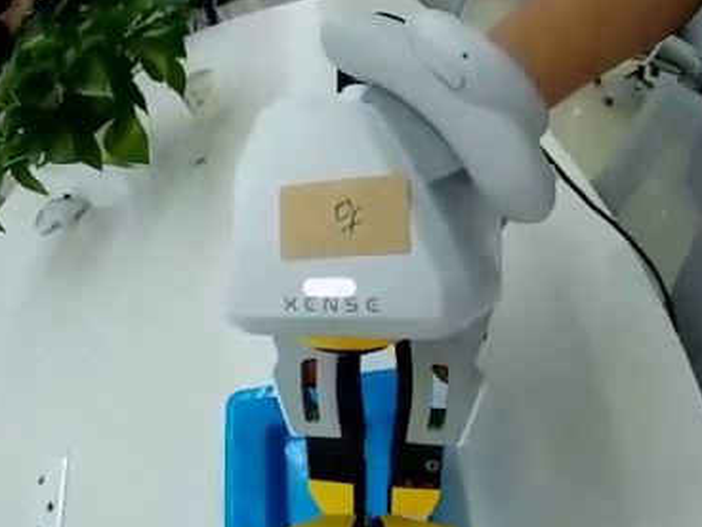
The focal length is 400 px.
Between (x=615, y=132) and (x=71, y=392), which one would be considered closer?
(x=71, y=392)

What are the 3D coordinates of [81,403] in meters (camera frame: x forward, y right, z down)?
(0.323, -0.276, 0.128)

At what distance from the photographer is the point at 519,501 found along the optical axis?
21.1 cm

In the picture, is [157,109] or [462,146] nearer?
[462,146]

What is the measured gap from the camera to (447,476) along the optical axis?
0.763 feet

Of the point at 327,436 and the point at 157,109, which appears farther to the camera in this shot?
the point at 157,109

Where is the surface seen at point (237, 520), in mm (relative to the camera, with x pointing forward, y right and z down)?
(195, -69, 147)

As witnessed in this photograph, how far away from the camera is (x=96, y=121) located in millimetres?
412

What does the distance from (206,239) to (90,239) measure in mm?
230

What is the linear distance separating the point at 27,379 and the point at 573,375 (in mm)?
576

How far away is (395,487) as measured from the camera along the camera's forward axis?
0.150 meters

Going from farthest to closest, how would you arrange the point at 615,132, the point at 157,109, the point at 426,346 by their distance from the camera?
the point at 615,132 → the point at 157,109 → the point at 426,346

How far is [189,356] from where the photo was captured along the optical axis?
33.6 cm

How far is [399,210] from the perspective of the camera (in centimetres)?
7.6

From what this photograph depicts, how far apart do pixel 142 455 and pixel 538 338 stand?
1.116 feet

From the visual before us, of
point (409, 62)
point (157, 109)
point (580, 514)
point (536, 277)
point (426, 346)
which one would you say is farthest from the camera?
point (157, 109)

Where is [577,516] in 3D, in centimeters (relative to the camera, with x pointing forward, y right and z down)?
(19.4, 14.9, 15.9)

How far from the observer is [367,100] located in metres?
0.081

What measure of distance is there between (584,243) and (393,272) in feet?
1.122

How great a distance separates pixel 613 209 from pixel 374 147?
41.9 centimetres

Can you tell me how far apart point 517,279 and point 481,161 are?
0.925 feet

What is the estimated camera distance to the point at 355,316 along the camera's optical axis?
0.253ft

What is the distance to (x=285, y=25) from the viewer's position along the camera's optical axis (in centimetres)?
106.8
